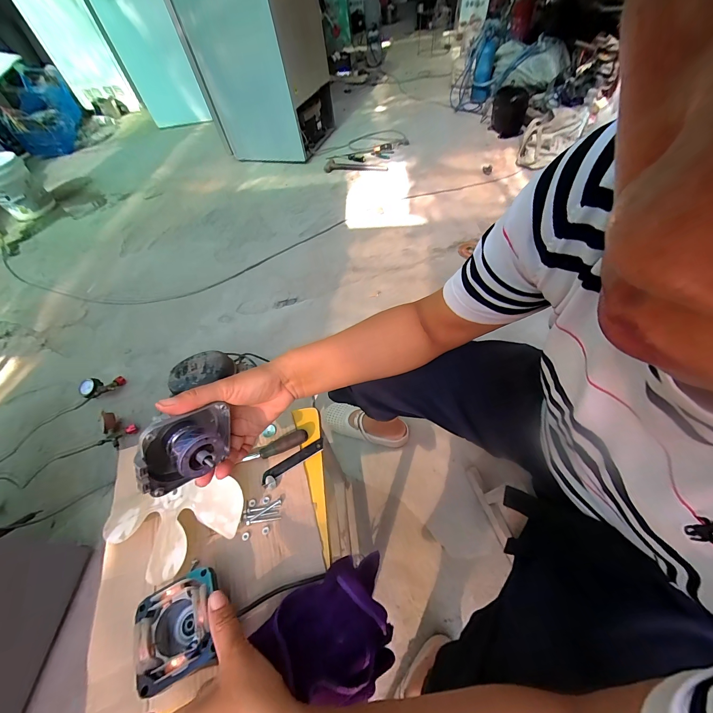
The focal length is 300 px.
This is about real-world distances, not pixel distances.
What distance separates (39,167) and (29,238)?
0.660 meters

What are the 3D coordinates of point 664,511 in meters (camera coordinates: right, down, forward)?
(0.210, 0.106, 0.208)

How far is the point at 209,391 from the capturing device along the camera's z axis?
297 mm

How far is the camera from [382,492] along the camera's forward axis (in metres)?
0.810

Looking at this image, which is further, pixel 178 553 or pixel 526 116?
pixel 526 116

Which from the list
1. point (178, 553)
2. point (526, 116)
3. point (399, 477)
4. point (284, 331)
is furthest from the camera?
point (526, 116)

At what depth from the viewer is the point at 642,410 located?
21.1cm

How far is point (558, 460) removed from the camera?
1.264ft

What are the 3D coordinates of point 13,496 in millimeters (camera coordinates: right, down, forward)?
(-1004, 410, 893)

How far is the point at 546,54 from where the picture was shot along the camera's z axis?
1.690 metres

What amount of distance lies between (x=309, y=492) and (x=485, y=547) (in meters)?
0.551

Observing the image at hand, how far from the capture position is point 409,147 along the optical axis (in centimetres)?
180.9

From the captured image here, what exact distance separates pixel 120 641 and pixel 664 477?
0.537m

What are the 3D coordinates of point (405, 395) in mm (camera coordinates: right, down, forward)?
(78, 63, 485)

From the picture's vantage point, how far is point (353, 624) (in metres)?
0.303

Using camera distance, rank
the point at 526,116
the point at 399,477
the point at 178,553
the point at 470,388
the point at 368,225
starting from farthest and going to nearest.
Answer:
the point at 526,116 → the point at 368,225 → the point at 399,477 → the point at 470,388 → the point at 178,553

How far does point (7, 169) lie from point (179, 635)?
7.433ft

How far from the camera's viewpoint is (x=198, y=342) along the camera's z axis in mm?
1184

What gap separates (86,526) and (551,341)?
1.188 m

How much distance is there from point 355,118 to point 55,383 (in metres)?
2.231

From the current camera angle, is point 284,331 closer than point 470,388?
No

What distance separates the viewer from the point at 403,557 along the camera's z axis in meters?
0.723

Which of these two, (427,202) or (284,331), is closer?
(284,331)
